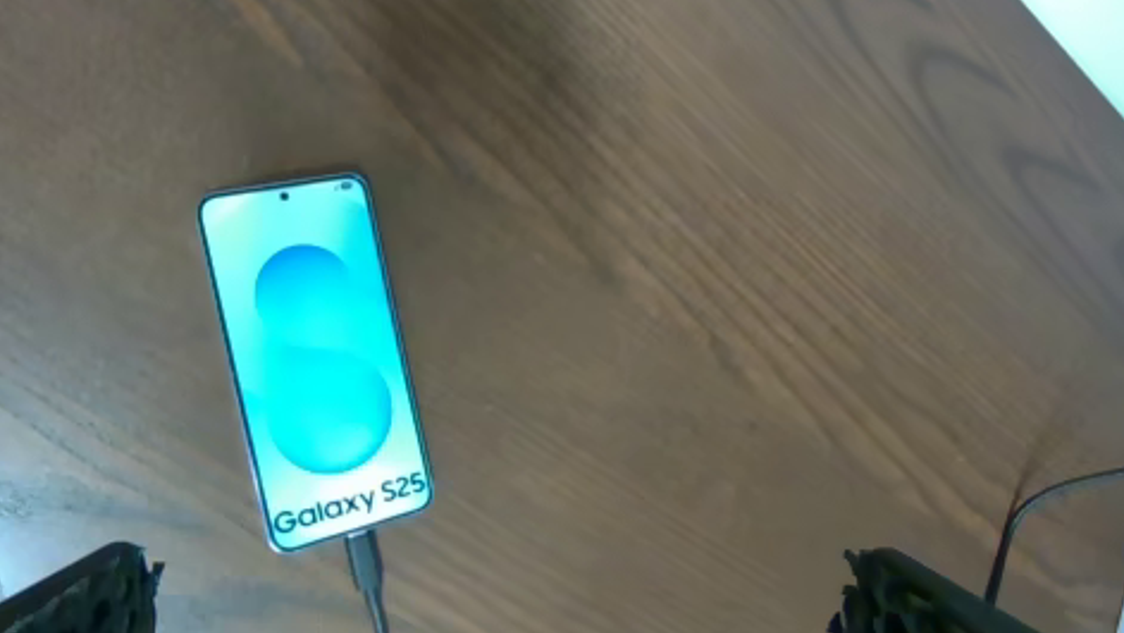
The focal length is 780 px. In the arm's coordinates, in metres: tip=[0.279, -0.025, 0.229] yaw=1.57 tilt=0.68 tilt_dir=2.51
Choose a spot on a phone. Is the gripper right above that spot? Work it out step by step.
Phone: pixel (292, 237)
Where the gripper would land: (240, 442)
Error right in the image ≈ 0.016 m
Error up in the image ≈ 0.082 m
Image right, in the arm's axes = (cos(yaw), sin(yaw)) = (cos(1.57), sin(1.57)) = (0.001, 1.000)
Image up, in the arm's axes = (-sin(yaw), cos(yaw)) = (-1.000, 0.001)
Move = error right * image right + error up * image up = 0.016 * (0.001, 1.000) + 0.082 * (-1.000, 0.001) = (-0.082, 0.016) m
New position = tip + move = (0.279, -0.025) + (-0.082, 0.016) = (0.197, -0.009) m
Length of the move = sqrt((-0.082)^2 + 0.016^2) = 0.084 m
Lined up (within 0.02 m)? 0.084 >= 0.02, so no
